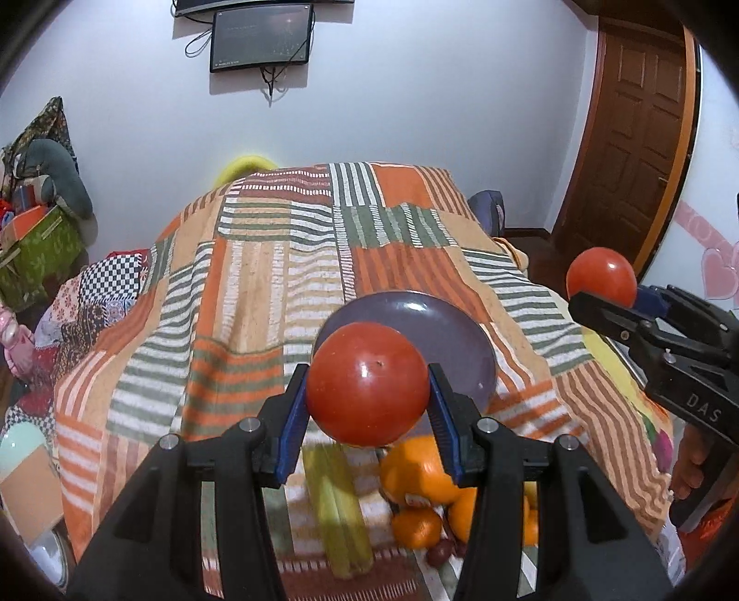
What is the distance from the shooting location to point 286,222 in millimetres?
441

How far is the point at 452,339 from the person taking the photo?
1.049 ft

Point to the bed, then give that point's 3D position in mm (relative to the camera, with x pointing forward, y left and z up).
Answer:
[259,259], at (395, 165, 57)

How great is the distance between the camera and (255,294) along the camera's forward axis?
358mm

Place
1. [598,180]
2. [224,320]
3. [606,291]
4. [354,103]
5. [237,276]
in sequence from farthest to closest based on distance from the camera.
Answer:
[598,180] → [354,103] → [237,276] → [224,320] → [606,291]

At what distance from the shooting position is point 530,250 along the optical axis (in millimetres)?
1836

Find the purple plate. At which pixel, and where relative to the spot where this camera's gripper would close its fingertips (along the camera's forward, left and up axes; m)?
(416, 319), offset (0.208, -0.055, 0.009)

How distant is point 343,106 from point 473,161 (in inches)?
32.02

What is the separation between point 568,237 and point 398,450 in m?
2.268

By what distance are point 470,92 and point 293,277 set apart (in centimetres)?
143.0

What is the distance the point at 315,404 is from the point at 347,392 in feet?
0.047

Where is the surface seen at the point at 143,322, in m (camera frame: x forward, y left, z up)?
(0.321, 0.338, -0.037)

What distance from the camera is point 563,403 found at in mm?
263

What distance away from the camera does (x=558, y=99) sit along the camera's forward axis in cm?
124.0

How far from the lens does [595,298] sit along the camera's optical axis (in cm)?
11.2

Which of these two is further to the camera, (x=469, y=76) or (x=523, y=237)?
(x=523, y=237)

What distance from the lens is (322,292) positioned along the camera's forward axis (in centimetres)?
36.5

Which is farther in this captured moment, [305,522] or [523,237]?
[523,237]

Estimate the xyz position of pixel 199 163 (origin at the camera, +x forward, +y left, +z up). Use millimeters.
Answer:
(983, 758, 594)
